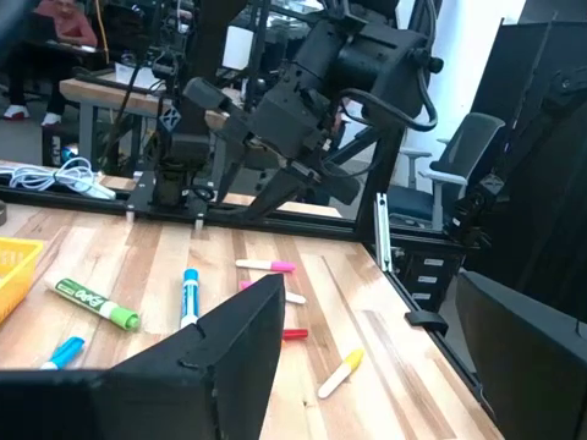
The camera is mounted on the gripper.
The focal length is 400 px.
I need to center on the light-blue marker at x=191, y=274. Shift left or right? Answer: Left.
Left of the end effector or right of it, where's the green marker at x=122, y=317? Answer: Left.
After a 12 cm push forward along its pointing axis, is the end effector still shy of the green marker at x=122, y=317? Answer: Yes.
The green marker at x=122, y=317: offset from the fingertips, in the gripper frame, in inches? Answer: 9.1 in left, 6.8 in down, 9.8 in forward.
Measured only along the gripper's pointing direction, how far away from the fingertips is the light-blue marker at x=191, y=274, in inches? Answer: Approx. 14.0 in.
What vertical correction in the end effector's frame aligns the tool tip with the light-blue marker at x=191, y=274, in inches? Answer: 7.0 in down.
